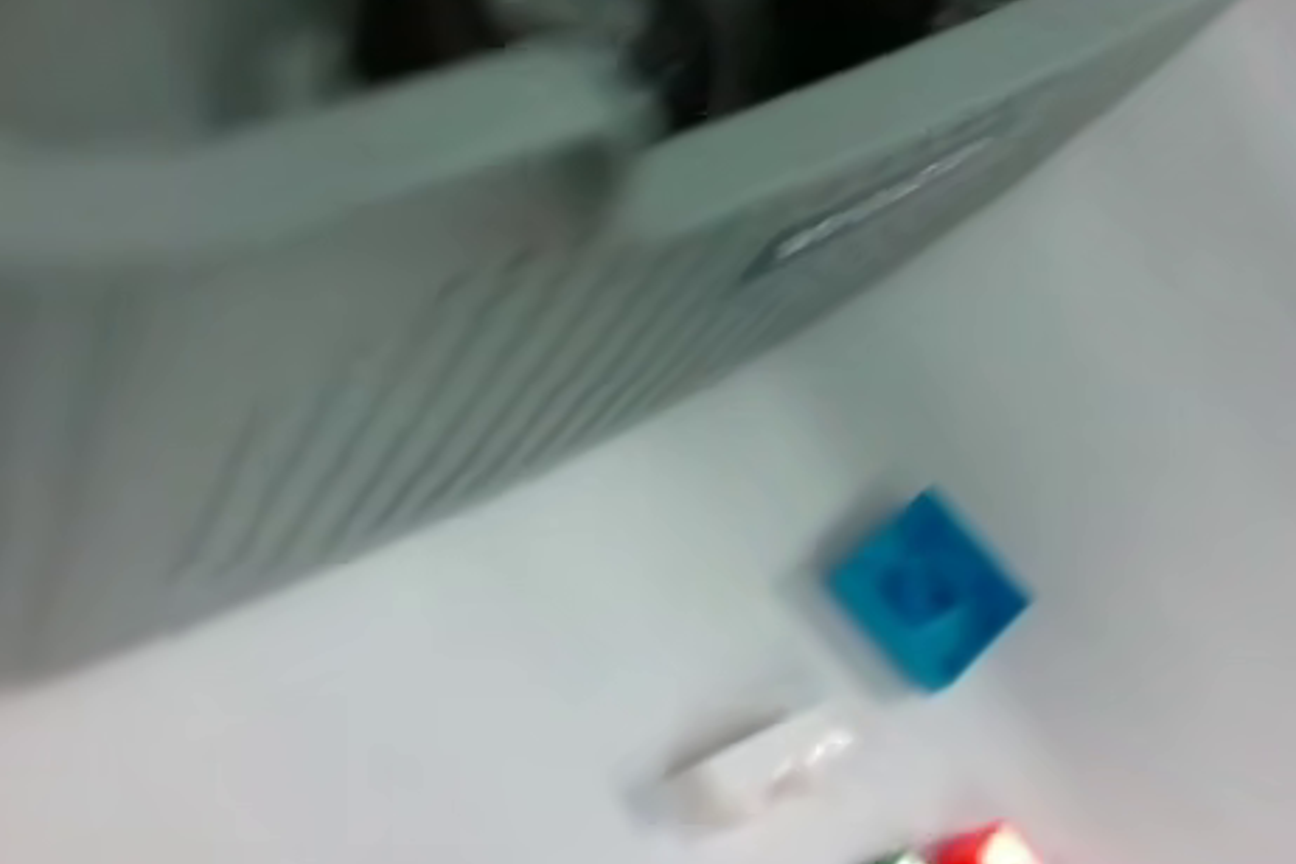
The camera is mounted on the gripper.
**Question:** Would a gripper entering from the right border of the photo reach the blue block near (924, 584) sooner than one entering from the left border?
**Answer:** Yes

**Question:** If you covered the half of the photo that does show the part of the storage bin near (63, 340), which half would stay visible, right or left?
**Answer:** Right

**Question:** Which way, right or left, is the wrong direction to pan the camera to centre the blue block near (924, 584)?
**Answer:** Left

